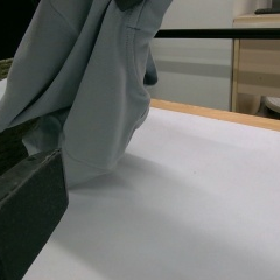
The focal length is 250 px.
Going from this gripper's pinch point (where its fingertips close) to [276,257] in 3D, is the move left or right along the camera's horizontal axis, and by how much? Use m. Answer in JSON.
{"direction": "right", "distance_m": 0.097}

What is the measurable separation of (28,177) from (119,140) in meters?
0.198

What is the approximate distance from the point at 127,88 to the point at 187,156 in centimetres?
17.0

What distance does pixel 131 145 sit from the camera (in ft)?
1.381

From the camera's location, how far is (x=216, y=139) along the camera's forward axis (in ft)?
1.333

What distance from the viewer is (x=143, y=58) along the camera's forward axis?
0.229 meters

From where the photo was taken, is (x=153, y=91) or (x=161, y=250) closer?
(x=161, y=250)

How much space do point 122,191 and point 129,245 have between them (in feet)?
0.275

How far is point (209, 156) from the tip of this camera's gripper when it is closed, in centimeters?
26.4

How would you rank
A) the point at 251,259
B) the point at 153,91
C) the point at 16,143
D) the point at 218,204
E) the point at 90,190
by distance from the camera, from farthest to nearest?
the point at 153,91, the point at 16,143, the point at 90,190, the point at 218,204, the point at 251,259

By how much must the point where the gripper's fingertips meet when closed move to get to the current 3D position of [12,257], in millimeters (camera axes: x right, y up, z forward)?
(-52, -23, -45)

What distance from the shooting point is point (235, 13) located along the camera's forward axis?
4.113 ft

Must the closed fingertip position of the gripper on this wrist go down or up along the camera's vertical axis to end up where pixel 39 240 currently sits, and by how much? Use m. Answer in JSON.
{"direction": "down", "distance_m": 0.023}

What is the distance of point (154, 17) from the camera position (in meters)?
0.207

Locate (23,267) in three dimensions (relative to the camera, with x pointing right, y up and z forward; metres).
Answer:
(-0.030, -0.034, 0.070)

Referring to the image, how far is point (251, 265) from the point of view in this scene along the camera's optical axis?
0.204 m

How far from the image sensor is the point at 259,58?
4.224 ft

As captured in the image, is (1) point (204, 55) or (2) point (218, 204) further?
(1) point (204, 55)

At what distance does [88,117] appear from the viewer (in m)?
0.254

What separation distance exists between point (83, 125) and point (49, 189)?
18.1 cm

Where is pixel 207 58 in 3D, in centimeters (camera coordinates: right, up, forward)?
(38.6, 46.6, 142.1)

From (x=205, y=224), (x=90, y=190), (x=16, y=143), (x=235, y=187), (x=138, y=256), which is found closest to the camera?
(x=138, y=256)

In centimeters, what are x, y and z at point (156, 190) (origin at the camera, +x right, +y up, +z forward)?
(2.1, -6.2, 30.9)

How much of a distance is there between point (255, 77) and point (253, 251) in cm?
133.3

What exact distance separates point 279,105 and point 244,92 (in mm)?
487

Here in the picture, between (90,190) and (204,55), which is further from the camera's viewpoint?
(204,55)

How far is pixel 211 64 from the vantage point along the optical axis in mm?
1420
